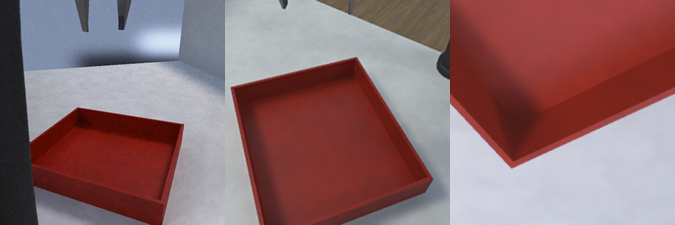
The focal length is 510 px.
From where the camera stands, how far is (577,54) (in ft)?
1.37

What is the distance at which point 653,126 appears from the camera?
0.47 meters

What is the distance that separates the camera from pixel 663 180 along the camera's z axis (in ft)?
1.70

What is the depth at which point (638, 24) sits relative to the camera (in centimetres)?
40.0
